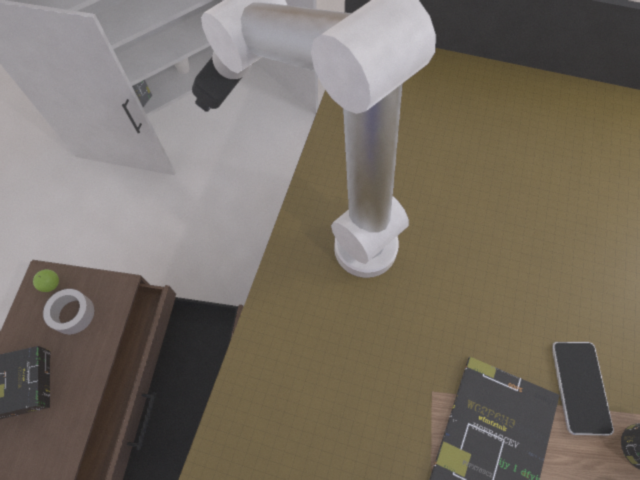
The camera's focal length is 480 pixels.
Input: The point at (271, 100): how much farther than the phone at (582, 389) (m)? Roughly is fine. Use a full sentence.
Output: With the phone at (582, 389) set to zero depth, the point at (271, 100) sits at 1.32m.
Input: What's the z-distance of the point at (491, 370) from the camera (m)? Roughly is fine. Use a full sentence.
Output: Looking through the camera, the point at (491, 370) is about 0.85m away.
Input: Determine the additional camera distance of the point at (193, 258) over the point at (383, 31). In m, please. Roughly is fine. Use a full sentence.
Output: The depth gap between the point at (383, 31) and the farther point at (193, 258) is 1.34m.
Input: Could you estimate how far the point at (277, 397) is from the camera (m)? Roughly is fine. Use a full sentence.
Output: The point at (277, 397) lies at roughly 0.84m from the camera.
Input: How far is the point at (318, 53) located from the phone at (582, 389) (m)? Roughly is fine. Use a full sentence.
Output: The distance separating the point at (318, 53) and the phone at (582, 389) is roughly 0.72m.
Input: What distance separates the point at (271, 100) from the point at (193, 258) (m)? Roughly is fine. Use a full sentence.
Output: As the crow flies, the point at (271, 100) to the point at (193, 258) is 0.80m.
Input: Between the point at (318, 53) and the point at (639, 462), what's closest to the camera? Use a full sentence.
Output: For the point at (318, 53) versus the point at (639, 462), closer to the camera is the point at (318, 53).
